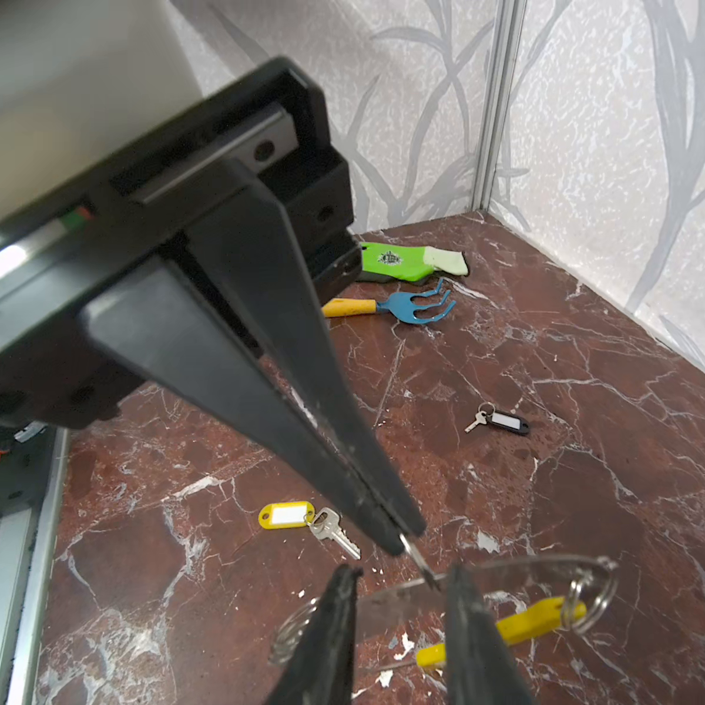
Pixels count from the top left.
Working left-to-right across the frame, which of the black fob at pixel column 501, row 422 and the yellow tag at pixel column 285, row 514 gets handled last, the black fob at pixel column 501, row 422 or the yellow tag at pixel column 285, row 514? the black fob
If I nudge the black fob at pixel column 501, row 422 horizontally to increase its separation from the gripper, does it move right or left? right
